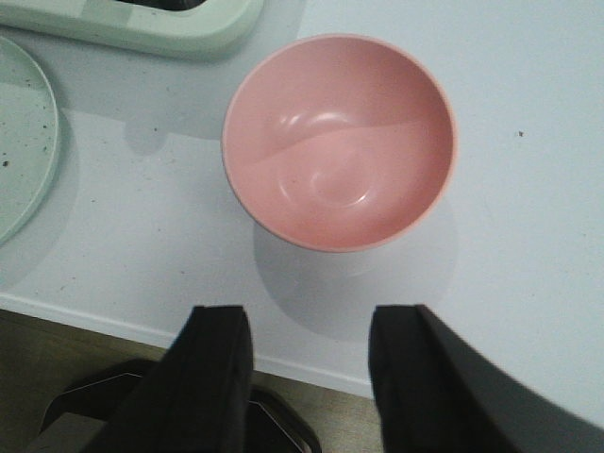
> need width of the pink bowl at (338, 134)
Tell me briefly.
Width-wise, the pink bowl at (338, 134) comes in at 13.2 centimeters.
